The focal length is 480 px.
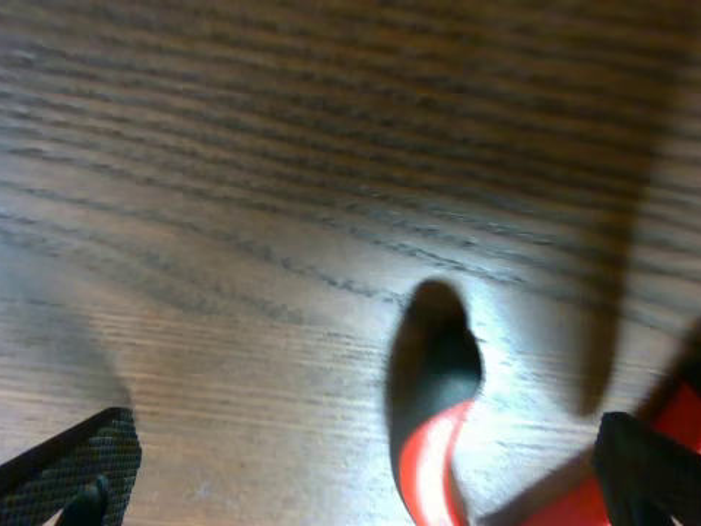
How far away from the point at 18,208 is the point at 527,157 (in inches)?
3.20

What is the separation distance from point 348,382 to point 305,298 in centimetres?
2.2

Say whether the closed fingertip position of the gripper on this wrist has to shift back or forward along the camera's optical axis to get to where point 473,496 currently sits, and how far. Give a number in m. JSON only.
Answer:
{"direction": "forward", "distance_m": 0.022}

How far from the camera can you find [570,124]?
69 millimetres

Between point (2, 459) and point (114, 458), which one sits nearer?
point (114, 458)

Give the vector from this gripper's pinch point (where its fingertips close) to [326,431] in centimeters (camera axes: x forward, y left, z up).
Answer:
(1.0, 0.8, -0.3)

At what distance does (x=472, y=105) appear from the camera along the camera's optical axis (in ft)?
0.222

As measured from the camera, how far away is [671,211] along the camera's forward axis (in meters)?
0.076

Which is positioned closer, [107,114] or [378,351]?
[107,114]

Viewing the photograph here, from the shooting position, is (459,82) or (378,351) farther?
(378,351)

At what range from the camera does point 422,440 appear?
0.086m

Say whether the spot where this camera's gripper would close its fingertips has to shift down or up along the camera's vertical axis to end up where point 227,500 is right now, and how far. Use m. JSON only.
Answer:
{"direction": "down", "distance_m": 0.024}

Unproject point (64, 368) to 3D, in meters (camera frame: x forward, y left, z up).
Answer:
(0.096, 0.057, -0.021)

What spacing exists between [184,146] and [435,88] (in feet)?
0.125

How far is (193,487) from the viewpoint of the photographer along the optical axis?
0.116m

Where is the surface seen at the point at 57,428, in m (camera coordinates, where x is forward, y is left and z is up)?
(0.105, 0.064, -0.036)

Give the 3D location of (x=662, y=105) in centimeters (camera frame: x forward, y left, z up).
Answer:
(6.7, -4.5, 2.3)

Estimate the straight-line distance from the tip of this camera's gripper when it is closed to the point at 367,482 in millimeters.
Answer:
27

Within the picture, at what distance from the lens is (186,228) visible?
3.11 inches

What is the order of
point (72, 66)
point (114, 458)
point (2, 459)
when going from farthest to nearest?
point (2, 459) > point (114, 458) > point (72, 66)

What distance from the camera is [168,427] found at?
10.5 centimetres

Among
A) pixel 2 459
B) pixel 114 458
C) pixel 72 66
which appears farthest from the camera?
pixel 2 459

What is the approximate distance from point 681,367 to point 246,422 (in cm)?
9.1

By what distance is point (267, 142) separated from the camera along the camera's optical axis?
2.80 inches

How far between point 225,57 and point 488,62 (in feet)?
0.119

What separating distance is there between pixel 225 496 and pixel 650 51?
12.5 centimetres

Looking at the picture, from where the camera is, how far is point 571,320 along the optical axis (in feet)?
0.288
